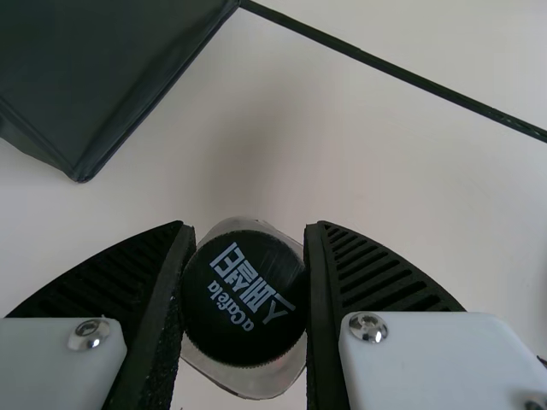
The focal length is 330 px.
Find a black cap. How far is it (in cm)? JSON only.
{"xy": [244, 286], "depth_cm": 9.6}
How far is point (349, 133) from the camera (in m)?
0.347
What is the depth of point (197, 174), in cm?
32.0
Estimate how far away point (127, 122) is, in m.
0.324
